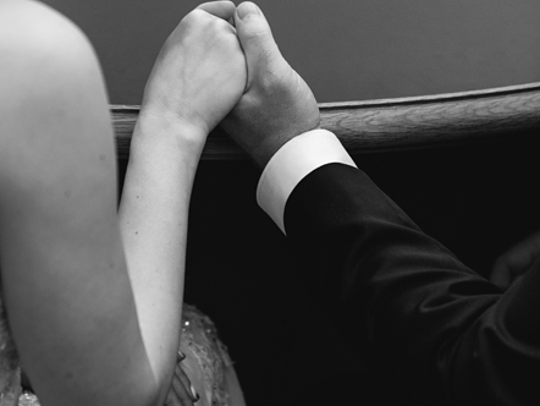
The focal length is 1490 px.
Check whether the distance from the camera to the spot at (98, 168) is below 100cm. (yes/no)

yes

